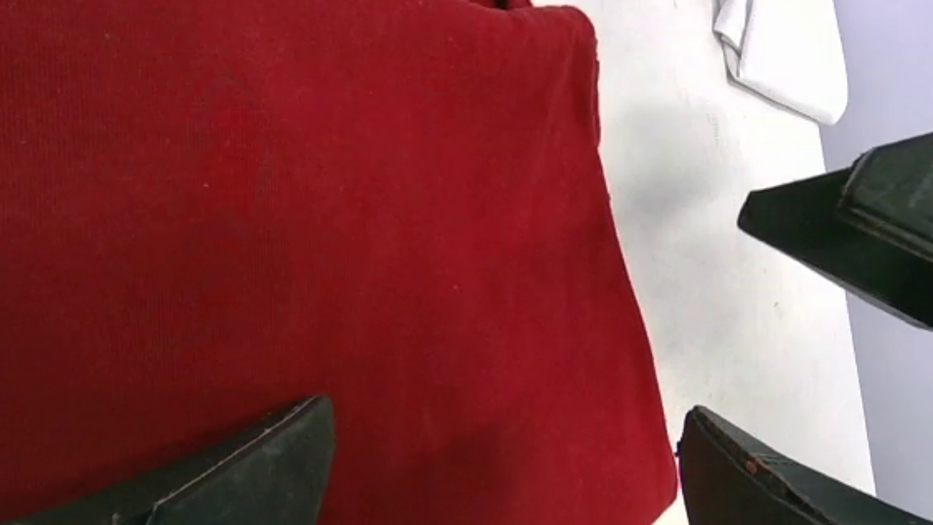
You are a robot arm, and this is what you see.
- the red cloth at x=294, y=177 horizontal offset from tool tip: Left by 5.8 centimetres.
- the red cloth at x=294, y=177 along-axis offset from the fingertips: 6.1 centimetres.
